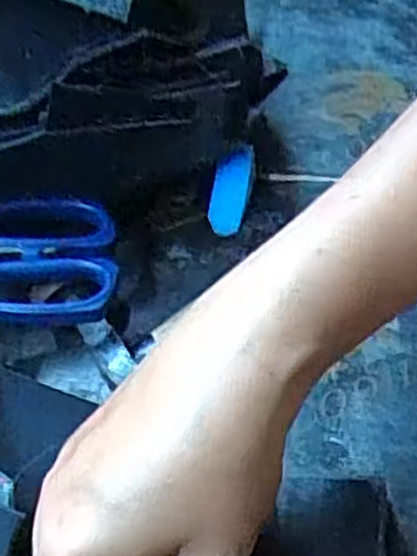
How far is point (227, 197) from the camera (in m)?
0.411
